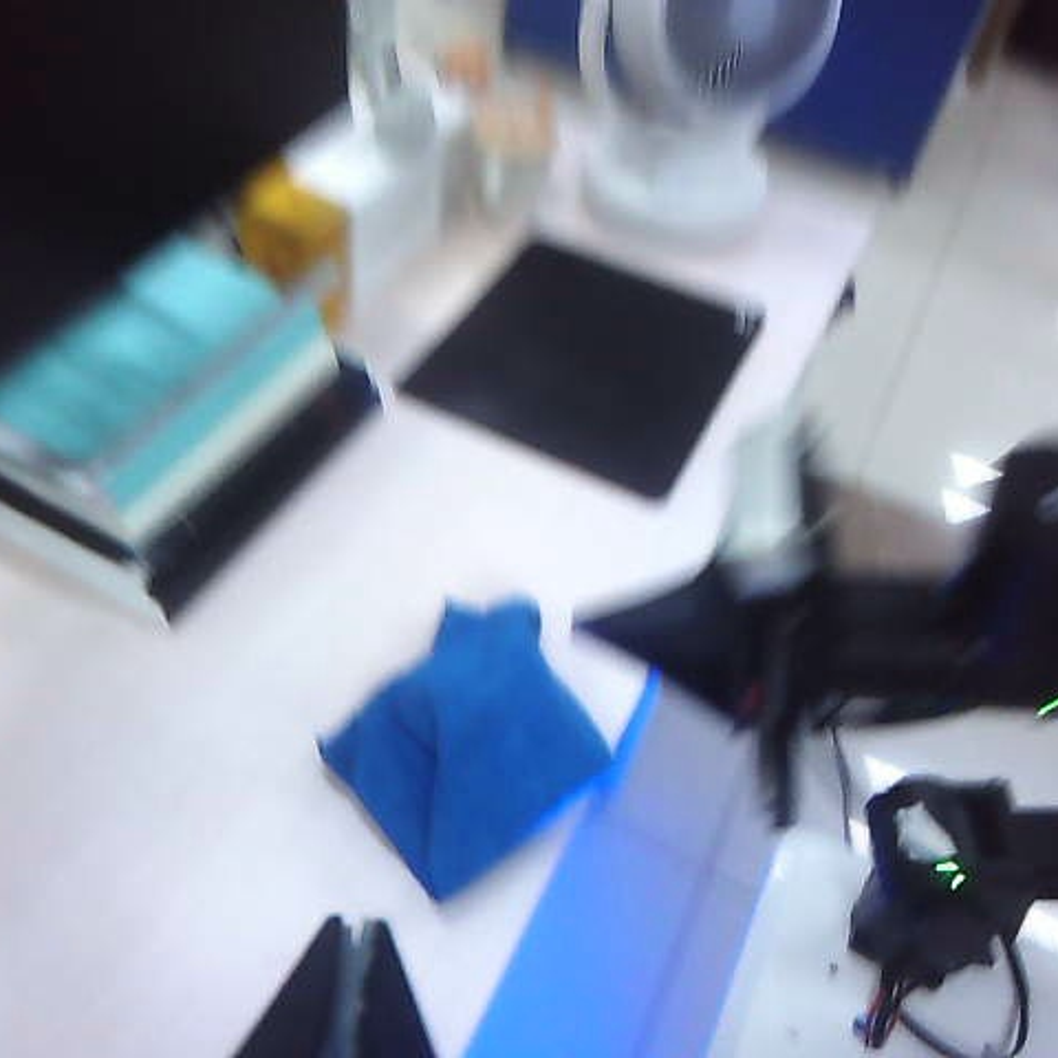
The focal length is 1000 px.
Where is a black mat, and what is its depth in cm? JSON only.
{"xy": [580, 364], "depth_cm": 95.8}
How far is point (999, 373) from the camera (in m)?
2.26
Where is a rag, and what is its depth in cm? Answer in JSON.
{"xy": [468, 752], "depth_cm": 62.4}
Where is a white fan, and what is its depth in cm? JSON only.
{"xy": [677, 109], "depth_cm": 98.5}
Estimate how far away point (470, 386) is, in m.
0.93
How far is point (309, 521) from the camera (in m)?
0.81
